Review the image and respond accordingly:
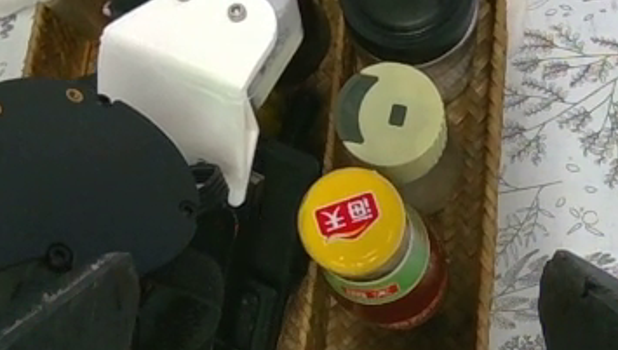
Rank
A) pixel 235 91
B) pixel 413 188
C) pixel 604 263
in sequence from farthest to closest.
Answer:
pixel 604 263 → pixel 413 188 → pixel 235 91

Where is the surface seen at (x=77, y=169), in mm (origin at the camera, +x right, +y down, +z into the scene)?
(-51, -1, 169)

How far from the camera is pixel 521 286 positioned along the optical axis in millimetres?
400

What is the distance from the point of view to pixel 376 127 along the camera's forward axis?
0.322 m

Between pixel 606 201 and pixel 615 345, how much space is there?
0.320 meters

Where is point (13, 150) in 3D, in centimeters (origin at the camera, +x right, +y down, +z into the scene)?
(-6.3, -0.5, 16.2)

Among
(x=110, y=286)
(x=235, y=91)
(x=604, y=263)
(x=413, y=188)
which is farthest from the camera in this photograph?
(x=604, y=263)

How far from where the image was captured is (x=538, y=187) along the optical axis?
1.347 ft

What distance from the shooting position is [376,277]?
26.6 centimetres

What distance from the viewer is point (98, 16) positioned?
36.2 centimetres

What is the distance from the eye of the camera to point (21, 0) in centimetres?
47.4

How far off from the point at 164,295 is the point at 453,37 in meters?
0.174

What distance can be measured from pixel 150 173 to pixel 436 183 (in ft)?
0.687

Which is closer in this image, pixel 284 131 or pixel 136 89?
pixel 136 89

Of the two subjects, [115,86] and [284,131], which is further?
[284,131]

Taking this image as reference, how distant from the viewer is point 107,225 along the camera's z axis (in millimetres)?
164

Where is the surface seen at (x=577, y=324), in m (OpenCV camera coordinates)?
(0.044, 0.025, 0.122)

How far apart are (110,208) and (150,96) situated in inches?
3.44

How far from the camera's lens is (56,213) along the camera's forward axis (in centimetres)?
15.9

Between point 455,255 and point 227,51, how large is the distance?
0.214 m

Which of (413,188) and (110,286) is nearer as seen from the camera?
(110,286)

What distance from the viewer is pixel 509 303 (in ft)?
1.308

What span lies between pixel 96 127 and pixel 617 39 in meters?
0.339
